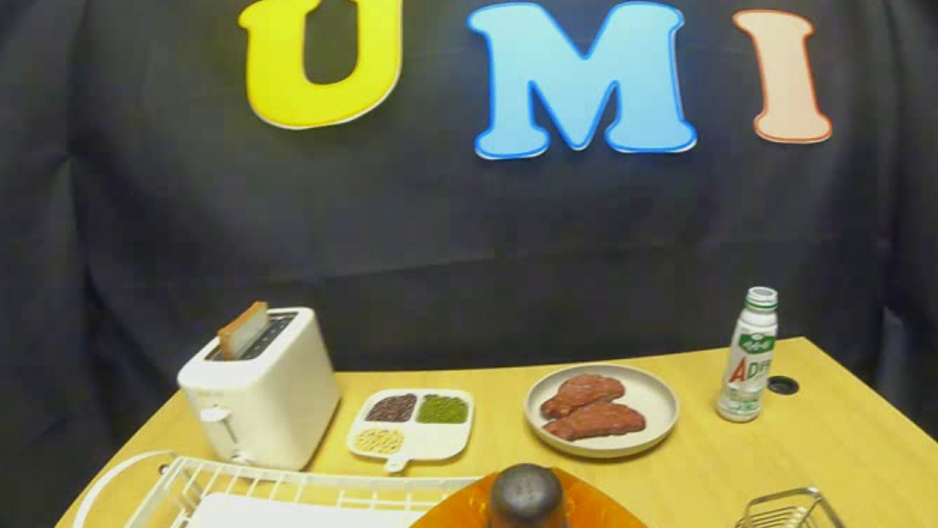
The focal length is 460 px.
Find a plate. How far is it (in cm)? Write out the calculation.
Pixel: (645, 397)
Edges: (526, 410), (678, 410)
Size in the image = 678 - 526 = 152 px
True size ≈ 19.9 cm
Distance = focal length * true size / size in the image = 460 * 19.9 / 152 = 60.2 cm
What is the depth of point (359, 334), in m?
0.74
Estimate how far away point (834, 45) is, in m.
0.65
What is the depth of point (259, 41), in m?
0.57
